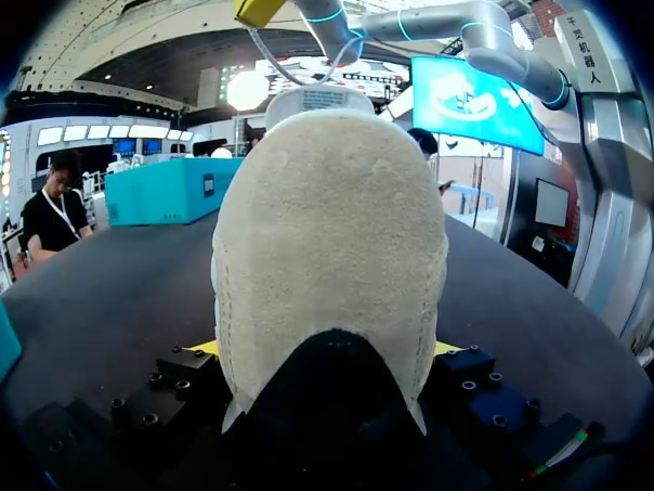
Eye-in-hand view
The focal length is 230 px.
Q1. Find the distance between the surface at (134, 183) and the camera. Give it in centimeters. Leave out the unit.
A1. 37.3

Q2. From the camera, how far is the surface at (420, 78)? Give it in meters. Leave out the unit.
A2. 1.266

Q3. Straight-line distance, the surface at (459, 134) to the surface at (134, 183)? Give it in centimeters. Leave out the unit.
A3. 175.0

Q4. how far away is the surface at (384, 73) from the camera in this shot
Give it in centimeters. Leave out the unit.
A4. 424.9

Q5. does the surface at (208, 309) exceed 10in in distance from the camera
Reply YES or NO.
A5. NO

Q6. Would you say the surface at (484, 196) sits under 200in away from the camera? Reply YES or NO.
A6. YES

